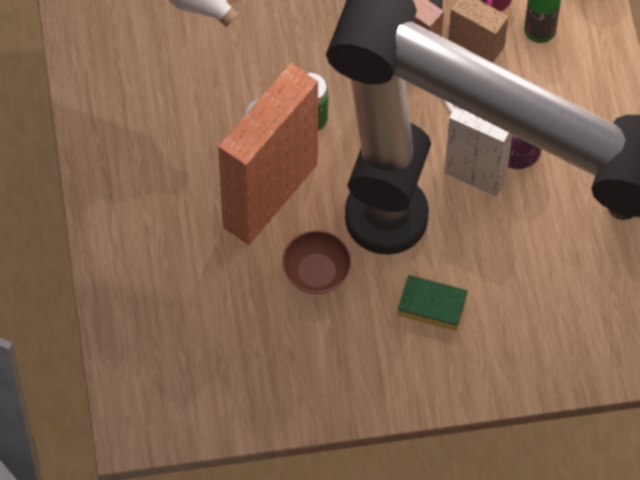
What is the depth value of the box at (x=477, y=152)?
15.4 ft.
distance camera the bowl at (x=317, y=261)
15.5 ft.
Distance from the bowl at (x=317, y=261) to the sponge at (x=432, y=302)?
0.7 ft.
What's the camera depth reading for the sponge at (x=432, y=302)?
15.4 ft.
What's farther from the viewpoint: point (x=582, y=105) or point (x=603, y=163)?
Point (x=582, y=105).
